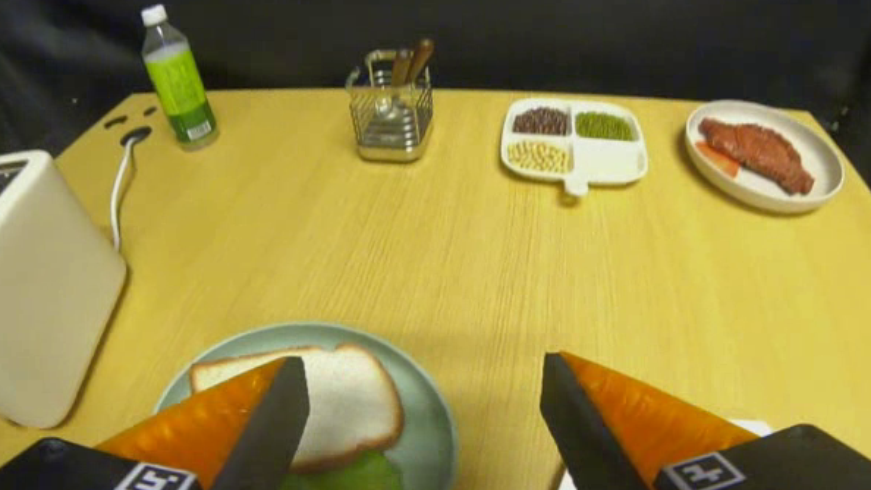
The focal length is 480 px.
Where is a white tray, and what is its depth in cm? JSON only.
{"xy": [607, 162], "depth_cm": 47.4}
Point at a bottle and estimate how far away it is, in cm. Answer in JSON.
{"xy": [163, 49], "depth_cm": 50.9}
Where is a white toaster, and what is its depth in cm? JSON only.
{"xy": [27, 261], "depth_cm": 25.0}
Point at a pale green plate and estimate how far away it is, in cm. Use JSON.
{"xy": [424, 452], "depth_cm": 25.1}
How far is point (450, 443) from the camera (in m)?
0.246
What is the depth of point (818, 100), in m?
0.637
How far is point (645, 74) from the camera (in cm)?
66.1
